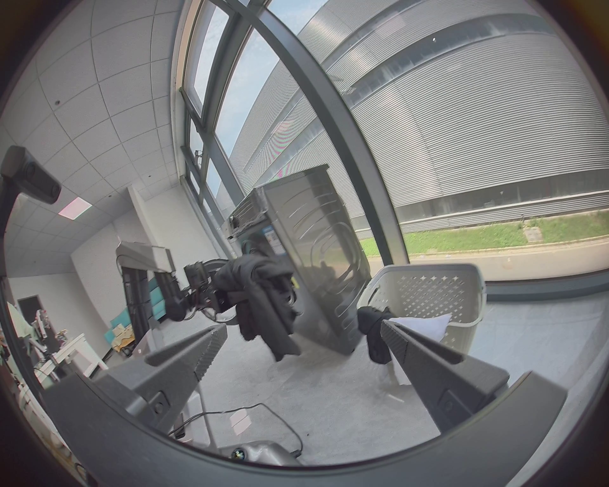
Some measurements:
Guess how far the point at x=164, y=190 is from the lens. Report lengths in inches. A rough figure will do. That's 154 in.
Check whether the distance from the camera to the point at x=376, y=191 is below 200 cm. yes
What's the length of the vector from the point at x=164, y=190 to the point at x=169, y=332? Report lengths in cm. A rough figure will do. About 406 cm, straight-line.
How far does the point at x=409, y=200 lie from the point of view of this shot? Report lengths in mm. 766 mm or so.
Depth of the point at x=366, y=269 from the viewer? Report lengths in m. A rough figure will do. 0.86 m.
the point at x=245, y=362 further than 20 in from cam yes
